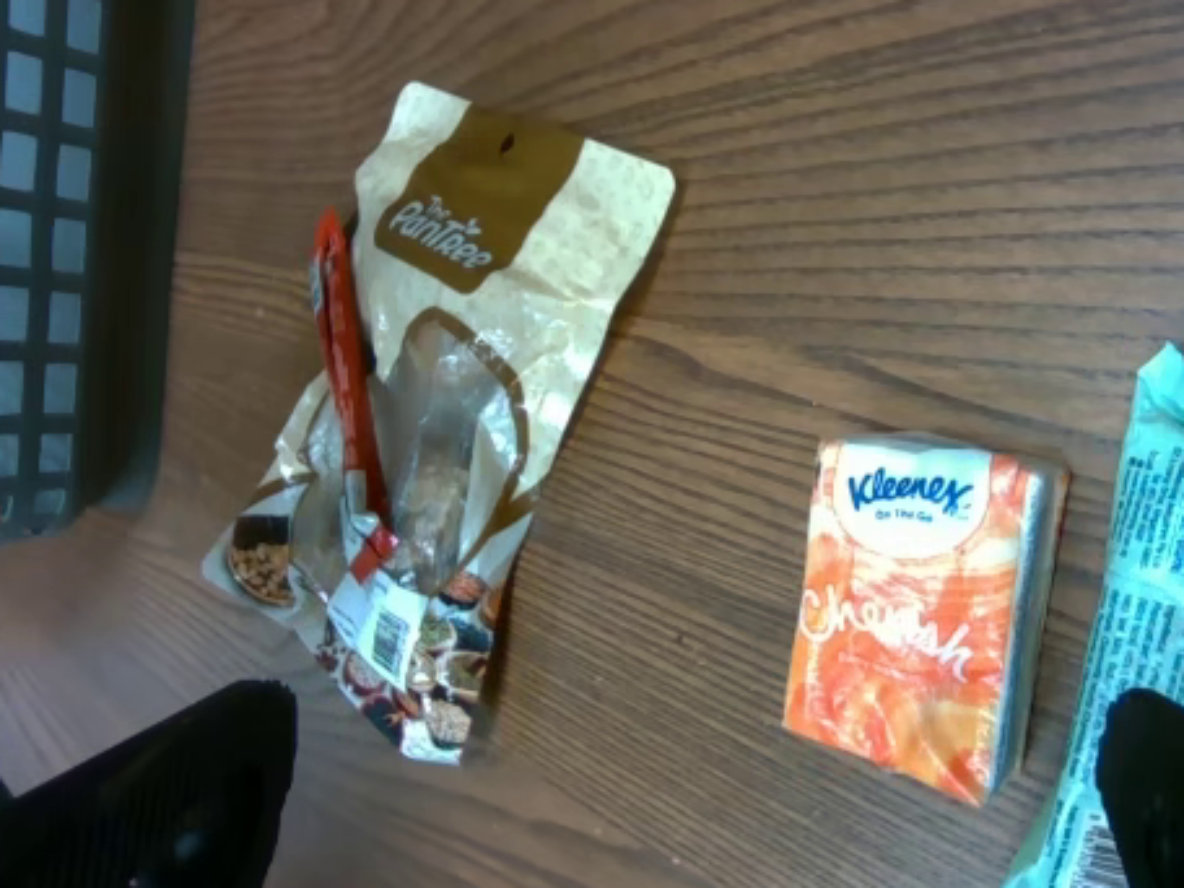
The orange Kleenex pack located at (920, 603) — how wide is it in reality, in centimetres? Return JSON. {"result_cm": 5.1}
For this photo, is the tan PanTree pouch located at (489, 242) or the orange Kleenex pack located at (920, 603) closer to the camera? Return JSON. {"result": "orange Kleenex pack"}
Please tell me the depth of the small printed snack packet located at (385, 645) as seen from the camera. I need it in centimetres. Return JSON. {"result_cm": 29.3}
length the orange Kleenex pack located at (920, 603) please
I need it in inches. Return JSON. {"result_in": 2.9}
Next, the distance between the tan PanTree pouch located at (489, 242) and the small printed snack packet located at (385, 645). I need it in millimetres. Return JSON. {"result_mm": 144}
